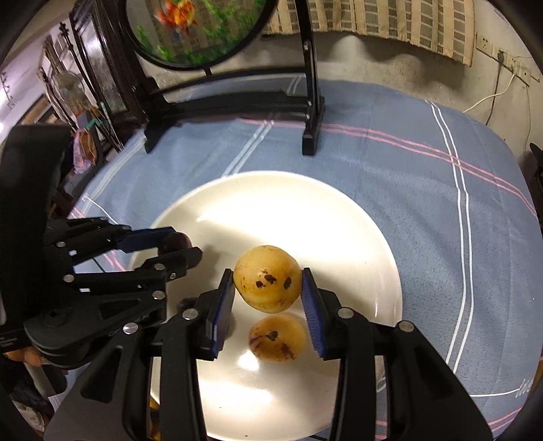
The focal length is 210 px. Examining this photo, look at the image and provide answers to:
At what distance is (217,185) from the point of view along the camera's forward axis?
0.724 feet

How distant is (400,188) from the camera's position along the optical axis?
0.659ft

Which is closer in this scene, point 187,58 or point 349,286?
point 349,286

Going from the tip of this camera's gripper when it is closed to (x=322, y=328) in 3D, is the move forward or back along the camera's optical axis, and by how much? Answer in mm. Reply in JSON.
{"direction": "back", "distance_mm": 62}

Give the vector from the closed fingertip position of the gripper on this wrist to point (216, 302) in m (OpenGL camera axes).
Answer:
(-0.023, 0.002, 0.048)

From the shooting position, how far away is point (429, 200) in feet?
0.596

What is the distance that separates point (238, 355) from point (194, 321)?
4.37 inches

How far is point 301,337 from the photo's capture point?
12.9cm

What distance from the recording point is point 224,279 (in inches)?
4.02

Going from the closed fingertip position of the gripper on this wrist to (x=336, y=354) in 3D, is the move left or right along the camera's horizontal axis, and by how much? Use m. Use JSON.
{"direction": "right", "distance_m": 0.023}

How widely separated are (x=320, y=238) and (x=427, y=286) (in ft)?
0.375

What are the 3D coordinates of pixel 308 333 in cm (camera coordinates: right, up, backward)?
(3.1, -8.7, -14.4)

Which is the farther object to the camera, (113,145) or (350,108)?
(113,145)

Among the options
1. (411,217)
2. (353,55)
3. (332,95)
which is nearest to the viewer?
(411,217)

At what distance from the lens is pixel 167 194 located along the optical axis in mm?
278

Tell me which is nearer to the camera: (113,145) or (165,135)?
(165,135)

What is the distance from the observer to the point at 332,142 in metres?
0.270

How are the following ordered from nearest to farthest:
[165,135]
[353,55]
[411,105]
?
[411,105]
[165,135]
[353,55]

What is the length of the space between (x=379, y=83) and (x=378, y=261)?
883mm

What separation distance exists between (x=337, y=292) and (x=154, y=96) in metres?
0.470

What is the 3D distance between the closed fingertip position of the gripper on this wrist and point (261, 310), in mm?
28

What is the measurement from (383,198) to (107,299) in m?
0.248

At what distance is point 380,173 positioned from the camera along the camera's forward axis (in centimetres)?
21.9

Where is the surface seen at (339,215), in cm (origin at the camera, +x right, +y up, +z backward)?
(6.4, 0.5, -17.9)

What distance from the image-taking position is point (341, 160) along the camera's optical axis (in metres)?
0.247

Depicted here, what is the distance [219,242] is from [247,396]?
0.152 meters

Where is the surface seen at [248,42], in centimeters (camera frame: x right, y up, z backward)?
(-2.8, 25.0, -21.1)
